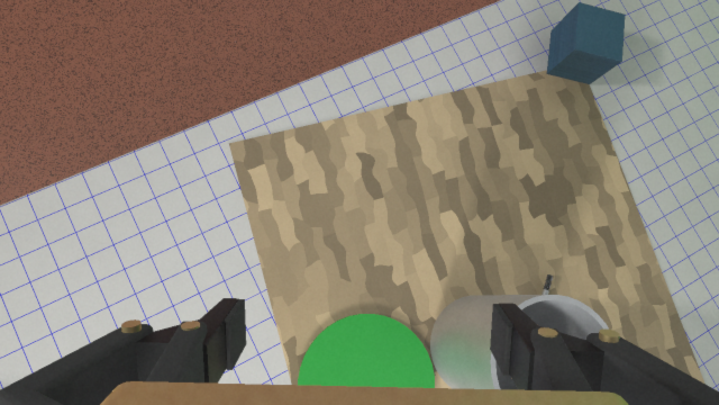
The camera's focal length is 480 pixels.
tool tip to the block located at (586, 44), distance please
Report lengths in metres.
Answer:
~0.340 m
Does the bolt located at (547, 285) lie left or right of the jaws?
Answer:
Right
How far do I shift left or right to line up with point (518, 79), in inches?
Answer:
Right by 5.1 in
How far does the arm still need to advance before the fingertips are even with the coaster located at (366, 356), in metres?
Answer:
~0.187 m
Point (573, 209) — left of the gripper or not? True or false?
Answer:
False
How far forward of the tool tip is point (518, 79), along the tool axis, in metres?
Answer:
~0.297 m
